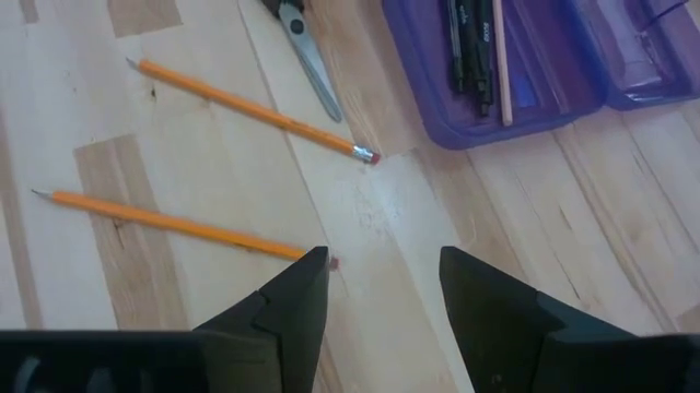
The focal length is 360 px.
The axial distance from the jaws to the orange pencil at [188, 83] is 16.1 centimeters.
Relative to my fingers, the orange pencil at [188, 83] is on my left.
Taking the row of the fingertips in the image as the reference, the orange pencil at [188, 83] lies above it.
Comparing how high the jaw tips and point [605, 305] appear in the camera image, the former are higher.
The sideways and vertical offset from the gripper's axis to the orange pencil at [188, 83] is 12.3 centimeters left and 4.5 centimeters up.
